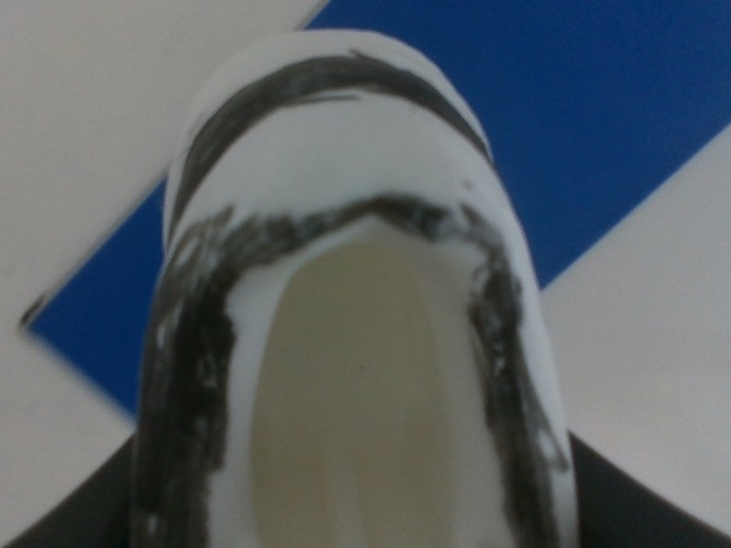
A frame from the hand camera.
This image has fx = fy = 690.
Which is the closer of the two, the surface at (x=469, y=381) or the surface at (x=637, y=303)?
The surface at (x=469, y=381).
What's the camera depth reading for the surface at (x=2, y=32)? Round it.
Approx. 0.18 meters.
Estimate the camera's range to the surface at (x=217, y=165). Round it.
Approx. 0.18 meters.
